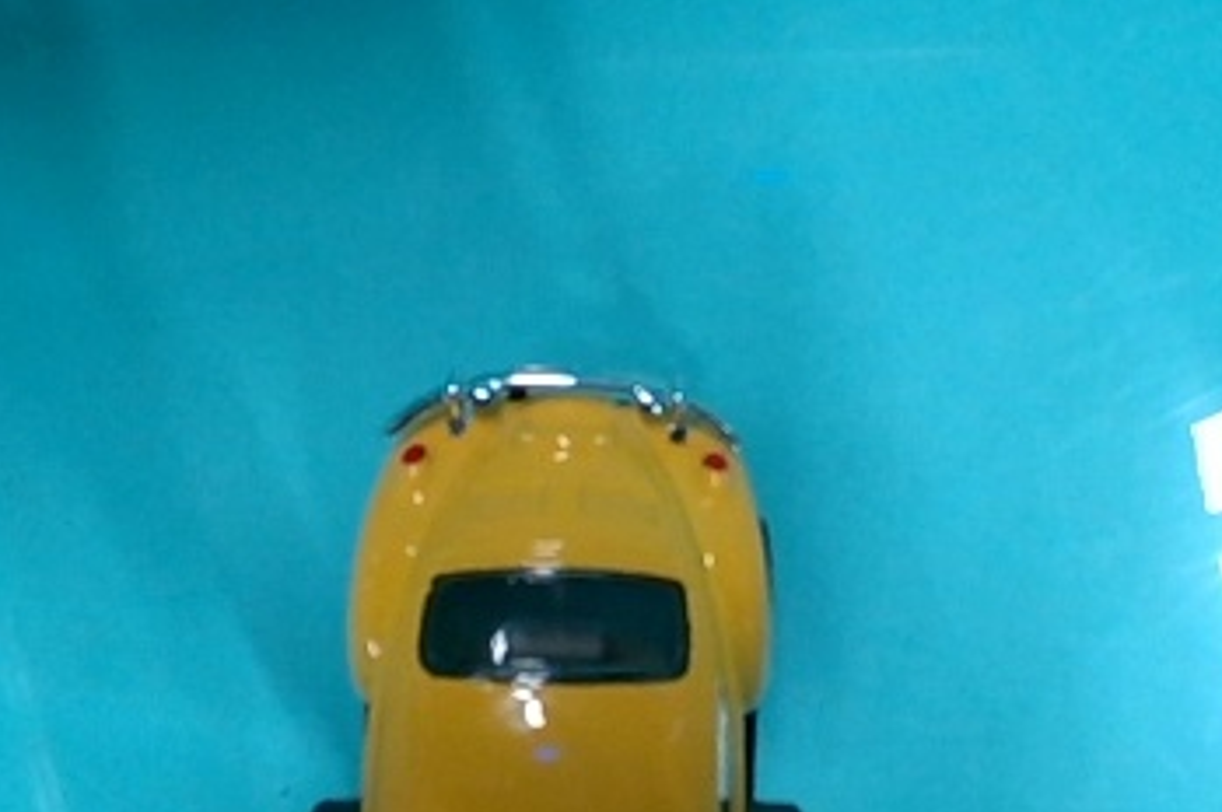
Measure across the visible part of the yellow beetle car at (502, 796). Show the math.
True size ≈ 4.0 cm
Edge pixels: (367, 795), (748, 799)
Size in pixels = √((748 - 367)² + (799 - 795)²) = 381 px
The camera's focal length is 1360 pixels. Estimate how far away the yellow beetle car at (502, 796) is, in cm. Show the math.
Depth = focal length · true size / size in pixels = 1360 · 4.0 / 381 = 14.3 cm
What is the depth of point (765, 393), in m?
0.172
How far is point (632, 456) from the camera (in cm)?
14.8
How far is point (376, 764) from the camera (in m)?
0.142
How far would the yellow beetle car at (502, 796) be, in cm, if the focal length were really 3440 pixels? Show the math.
Depth = focal length · true size / size in pixels = 3440 · 4.0 / 381 = 36.1 cm
